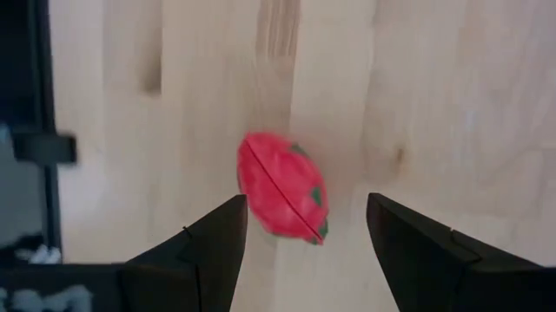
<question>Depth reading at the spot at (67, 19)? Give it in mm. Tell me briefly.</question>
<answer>Depth: 207 millimeters.</answer>
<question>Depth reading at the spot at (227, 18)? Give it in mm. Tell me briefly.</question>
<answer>Depth: 185 millimeters.</answer>
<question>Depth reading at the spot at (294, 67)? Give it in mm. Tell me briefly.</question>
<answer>Depth: 183 millimeters.</answer>
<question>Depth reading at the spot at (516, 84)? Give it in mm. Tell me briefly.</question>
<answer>Depth: 161 millimeters.</answer>
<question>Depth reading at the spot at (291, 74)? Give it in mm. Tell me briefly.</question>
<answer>Depth: 184 millimeters.</answer>
